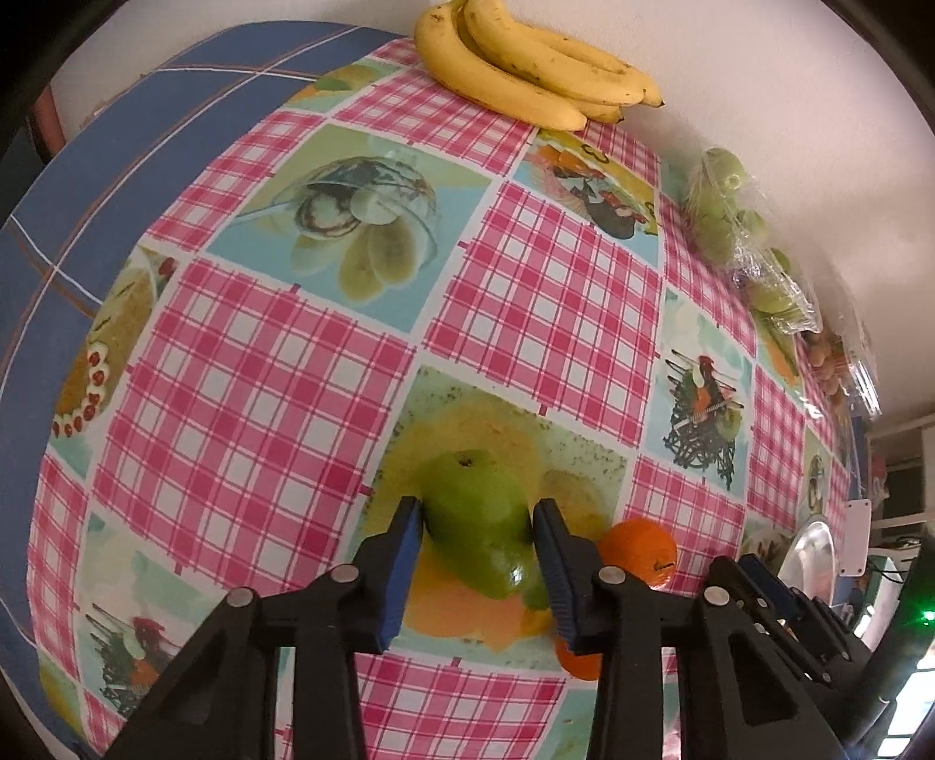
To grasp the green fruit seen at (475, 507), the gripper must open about 3.2 centimetres.
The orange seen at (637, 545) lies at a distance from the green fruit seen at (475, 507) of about 7.8 centimetres.
